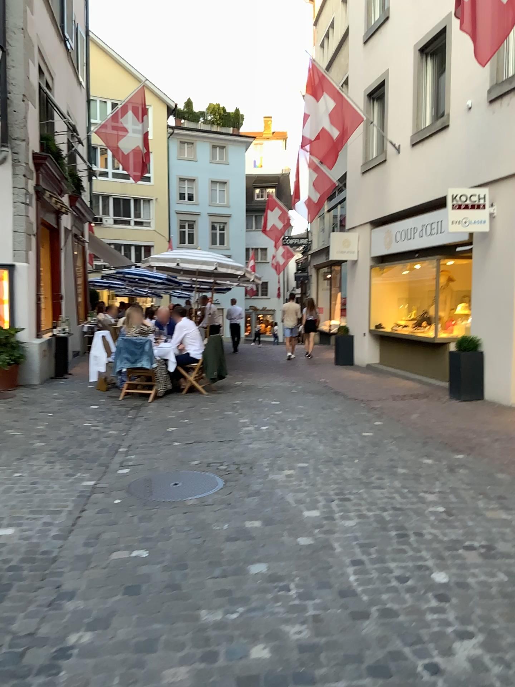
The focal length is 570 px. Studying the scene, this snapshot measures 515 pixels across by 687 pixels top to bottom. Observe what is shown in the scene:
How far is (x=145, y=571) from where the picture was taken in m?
2.90

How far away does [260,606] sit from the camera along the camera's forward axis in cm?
256

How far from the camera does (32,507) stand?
12.3 ft

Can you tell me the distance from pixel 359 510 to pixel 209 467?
1.40 m

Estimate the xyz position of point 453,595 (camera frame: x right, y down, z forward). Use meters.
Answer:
(0.92, 1.22, 2.66)

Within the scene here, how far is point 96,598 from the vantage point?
2648 mm

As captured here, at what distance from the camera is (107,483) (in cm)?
425

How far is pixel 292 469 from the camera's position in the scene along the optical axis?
4598 millimetres

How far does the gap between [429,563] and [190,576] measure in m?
1.25

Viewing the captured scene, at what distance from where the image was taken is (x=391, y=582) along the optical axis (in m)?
2.79

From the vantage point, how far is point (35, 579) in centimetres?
282

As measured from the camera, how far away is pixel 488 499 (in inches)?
160

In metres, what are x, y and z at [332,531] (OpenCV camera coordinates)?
(0.46, 1.17, 3.40)

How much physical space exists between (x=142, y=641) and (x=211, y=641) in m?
0.28

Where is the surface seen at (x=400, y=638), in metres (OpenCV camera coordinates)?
(0.58, 1.24, 2.32)
